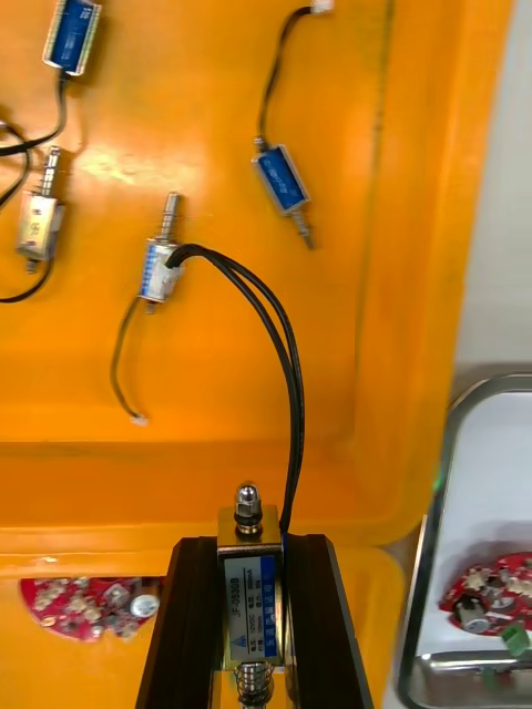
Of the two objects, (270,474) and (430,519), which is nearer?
(270,474)

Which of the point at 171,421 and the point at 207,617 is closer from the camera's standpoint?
the point at 207,617

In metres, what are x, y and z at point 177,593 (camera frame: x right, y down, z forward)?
(-0.015, 0.048, 0.083)

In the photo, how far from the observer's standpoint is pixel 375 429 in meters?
0.224

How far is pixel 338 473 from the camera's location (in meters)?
0.232

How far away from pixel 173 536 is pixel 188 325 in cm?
10.5

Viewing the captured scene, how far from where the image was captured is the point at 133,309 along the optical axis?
23.1 centimetres

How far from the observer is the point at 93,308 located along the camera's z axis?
0.229 m

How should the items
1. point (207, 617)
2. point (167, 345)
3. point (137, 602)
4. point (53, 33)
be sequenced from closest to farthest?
1. point (207, 617)
2. point (53, 33)
3. point (167, 345)
4. point (137, 602)

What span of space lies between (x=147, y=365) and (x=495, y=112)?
0.735ft

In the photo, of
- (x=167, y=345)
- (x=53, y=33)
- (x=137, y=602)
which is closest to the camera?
(x=53, y=33)

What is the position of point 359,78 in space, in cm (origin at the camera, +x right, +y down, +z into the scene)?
(5.0, -12.8, 20.7)

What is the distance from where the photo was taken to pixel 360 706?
0.202ft

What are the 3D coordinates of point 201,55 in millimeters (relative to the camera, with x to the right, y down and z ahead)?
(-25, -134, 200)

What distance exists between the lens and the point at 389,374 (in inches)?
8.16

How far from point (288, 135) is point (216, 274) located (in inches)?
3.02

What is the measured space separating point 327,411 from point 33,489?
0.161 m

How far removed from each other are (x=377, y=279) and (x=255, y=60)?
0.392 ft

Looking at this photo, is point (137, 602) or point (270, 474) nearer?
point (270, 474)

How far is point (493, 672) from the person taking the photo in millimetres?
317

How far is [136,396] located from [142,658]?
0.200 metres

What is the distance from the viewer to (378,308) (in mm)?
221

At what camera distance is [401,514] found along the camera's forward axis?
0.201 meters
